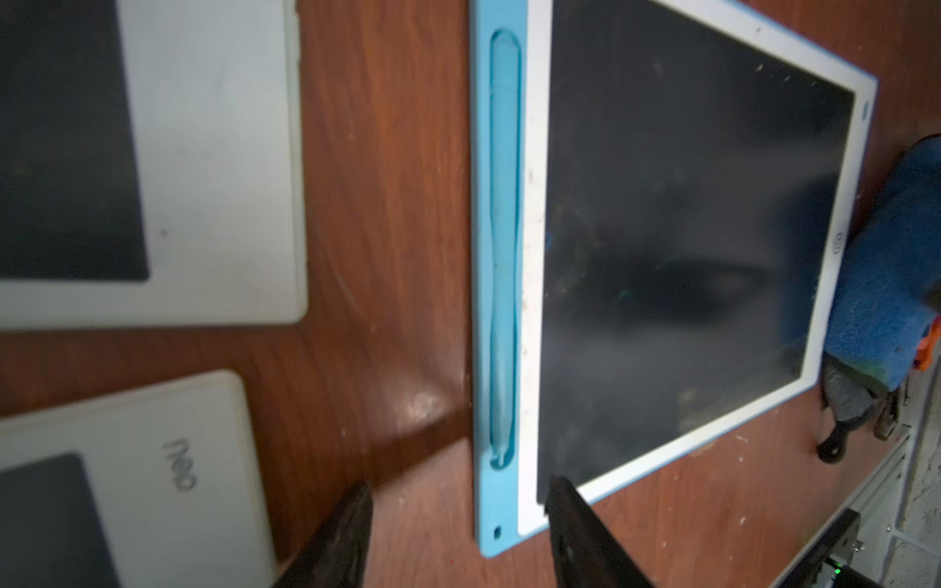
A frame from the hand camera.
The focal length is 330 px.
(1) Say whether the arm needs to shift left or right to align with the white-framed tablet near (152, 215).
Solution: left
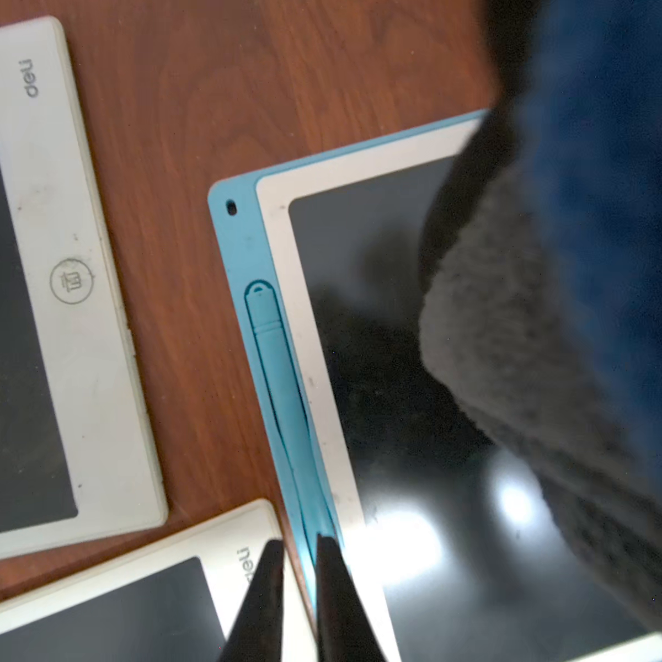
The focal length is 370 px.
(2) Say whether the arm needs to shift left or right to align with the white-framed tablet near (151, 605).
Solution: left
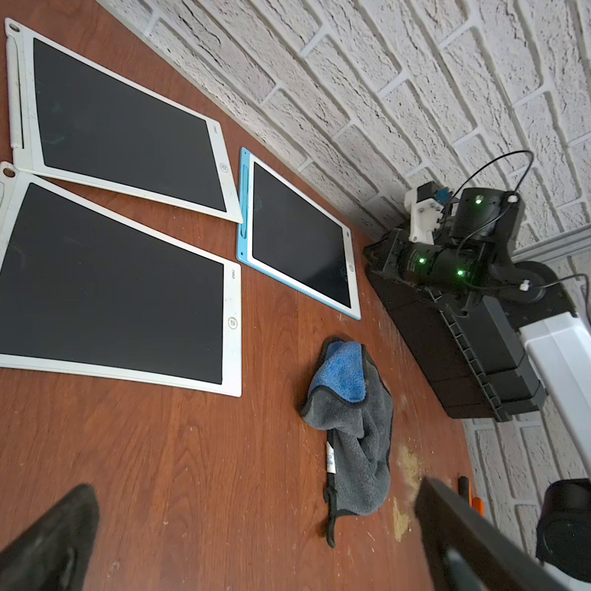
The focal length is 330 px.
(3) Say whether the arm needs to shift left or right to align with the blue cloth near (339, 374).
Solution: right
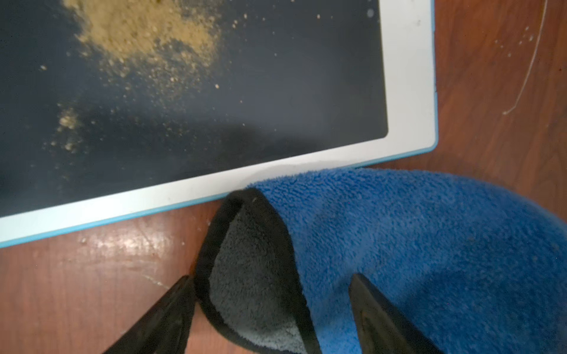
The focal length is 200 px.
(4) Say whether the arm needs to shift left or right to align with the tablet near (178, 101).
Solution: left
